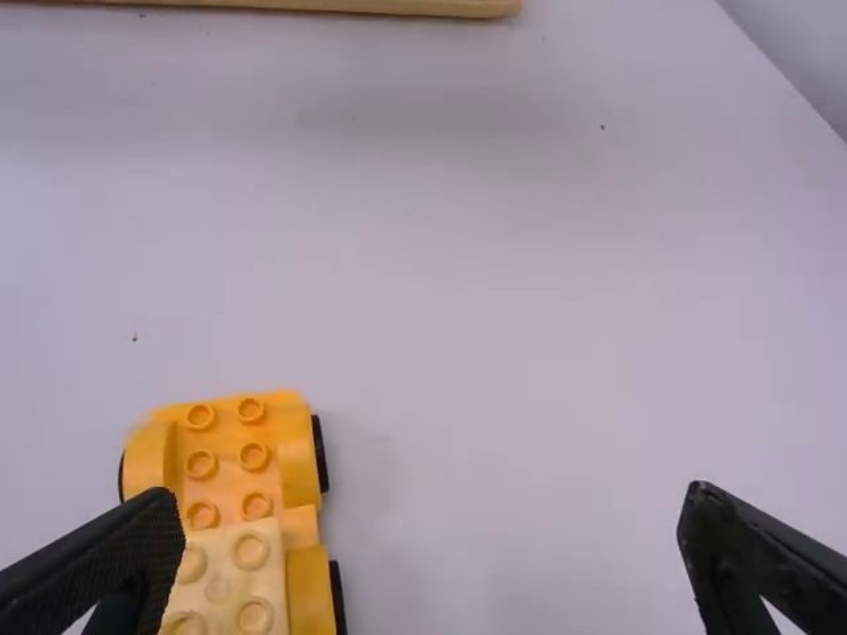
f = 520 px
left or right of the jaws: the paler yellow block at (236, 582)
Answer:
left
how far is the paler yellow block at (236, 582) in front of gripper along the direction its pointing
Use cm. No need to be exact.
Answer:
2
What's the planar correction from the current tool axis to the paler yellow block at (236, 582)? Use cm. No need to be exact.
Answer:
5 to the left and 5 down
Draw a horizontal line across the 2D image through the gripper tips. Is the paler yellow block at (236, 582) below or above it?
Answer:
below
